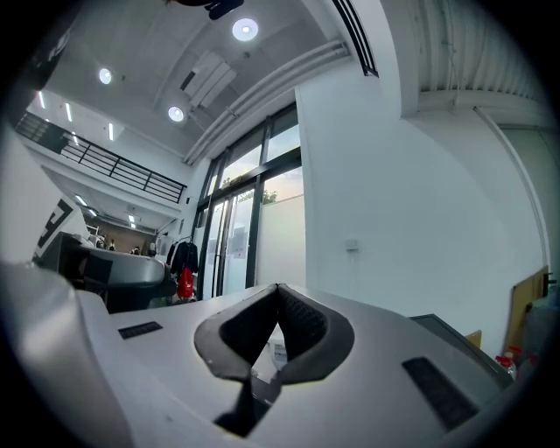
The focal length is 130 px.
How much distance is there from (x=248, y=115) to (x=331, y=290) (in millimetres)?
4189

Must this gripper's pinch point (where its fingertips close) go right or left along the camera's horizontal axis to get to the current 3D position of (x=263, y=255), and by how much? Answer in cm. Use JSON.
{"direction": "left", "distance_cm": 19.9}

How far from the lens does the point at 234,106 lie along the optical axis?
110.89 inches

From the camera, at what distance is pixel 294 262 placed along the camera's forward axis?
149.6cm

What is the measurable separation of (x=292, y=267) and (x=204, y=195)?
3.665 metres

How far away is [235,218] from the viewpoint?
7.910 ft

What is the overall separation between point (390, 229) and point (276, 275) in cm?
132.6

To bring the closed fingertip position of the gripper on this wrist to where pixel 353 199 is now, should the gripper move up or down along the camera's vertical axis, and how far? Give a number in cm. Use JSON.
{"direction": "up", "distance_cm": 20.5}

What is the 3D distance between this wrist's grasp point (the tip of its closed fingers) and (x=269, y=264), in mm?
1685

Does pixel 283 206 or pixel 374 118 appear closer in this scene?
pixel 374 118

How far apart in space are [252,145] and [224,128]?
1.509 metres

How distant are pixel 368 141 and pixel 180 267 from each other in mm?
3579

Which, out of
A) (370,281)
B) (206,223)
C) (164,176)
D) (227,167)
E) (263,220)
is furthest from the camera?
(164,176)

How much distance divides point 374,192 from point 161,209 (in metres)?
5.390

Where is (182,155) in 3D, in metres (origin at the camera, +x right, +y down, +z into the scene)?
(-3.845, -2.534, 4.312)

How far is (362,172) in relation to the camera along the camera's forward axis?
989mm

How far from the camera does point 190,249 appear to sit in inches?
99.67

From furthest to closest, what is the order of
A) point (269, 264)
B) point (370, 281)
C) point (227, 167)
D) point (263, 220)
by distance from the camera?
point (227, 167), point (263, 220), point (269, 264), point (370, 281)

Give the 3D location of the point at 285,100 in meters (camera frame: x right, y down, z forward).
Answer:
(0.174, -2.876, 2.573)

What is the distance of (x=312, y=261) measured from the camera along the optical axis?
1024mm

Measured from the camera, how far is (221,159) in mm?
3726

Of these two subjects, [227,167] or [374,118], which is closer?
[374,118]

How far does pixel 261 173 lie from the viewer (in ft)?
7.314

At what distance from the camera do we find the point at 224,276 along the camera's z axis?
2.145 meters

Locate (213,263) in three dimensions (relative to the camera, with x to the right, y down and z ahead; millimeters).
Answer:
(-1237, 869, 2314)

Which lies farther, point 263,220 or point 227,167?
point 227,167

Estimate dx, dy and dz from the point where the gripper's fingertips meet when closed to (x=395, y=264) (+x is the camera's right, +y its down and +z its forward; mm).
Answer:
(792, 259, 587)
